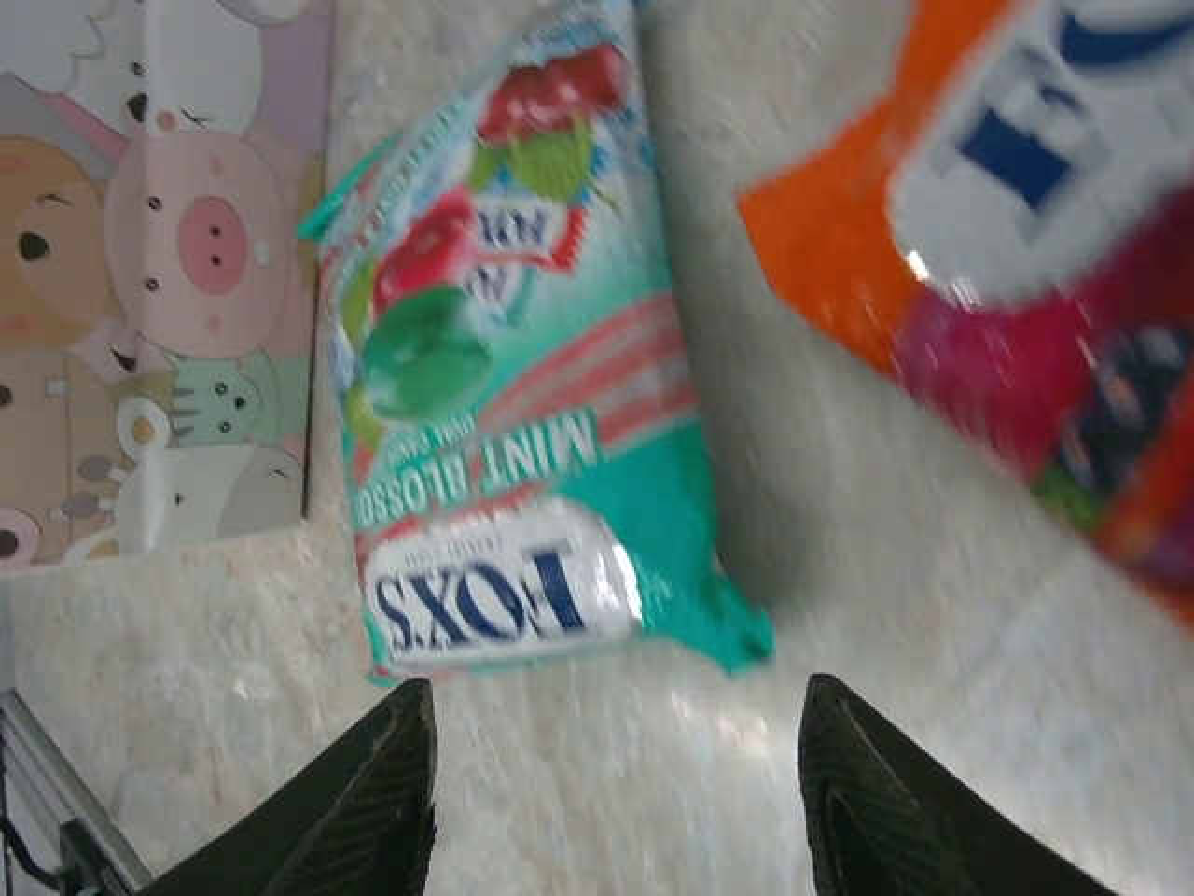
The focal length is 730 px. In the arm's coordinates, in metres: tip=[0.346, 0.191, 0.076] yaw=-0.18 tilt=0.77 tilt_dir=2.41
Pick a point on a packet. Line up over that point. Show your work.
Packet: at (528, 467)
Spot straight below the gripper: (831, 600)
Gap right in the image: about -0.049 m
Gap up in the image: about 0.027 m
Image right, in the arm's axes = (cos(yaw), sin(yaw)) = (cos(-0.18), sin(-0.18)) = (0.984, -0.179)
Image up, in the arm's axes = (-sin(yaw), cos(yaw)) = (0.179, 0.984)
Move = gap right * image right + gap up * image up = -0.049 * (0.984, -0.179) + 0.027 * (0.179, 0.984) = (-0.043, 0.035) m
New position = tip + move = (0.346, 0.191) + (-0.043, 0.035) = (0.303, 0.226) m
Length of the move = sqrt((-0.043)^2 + 0.035^2) = 0.055 m
Already lined up (within 0.02 m)? 0.055 >= 0.02, so no
